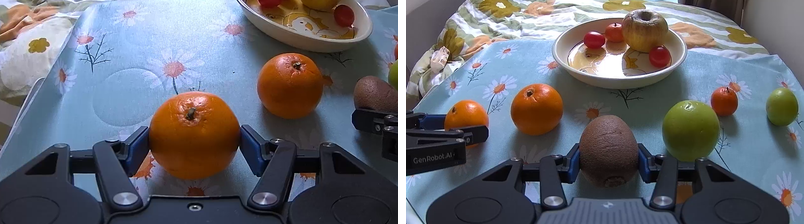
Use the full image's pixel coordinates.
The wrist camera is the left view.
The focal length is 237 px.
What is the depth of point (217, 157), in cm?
12.7
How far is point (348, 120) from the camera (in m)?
0.19
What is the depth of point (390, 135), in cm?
10.5
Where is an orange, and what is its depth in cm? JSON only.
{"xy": [194, 135], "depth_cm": 12.5}
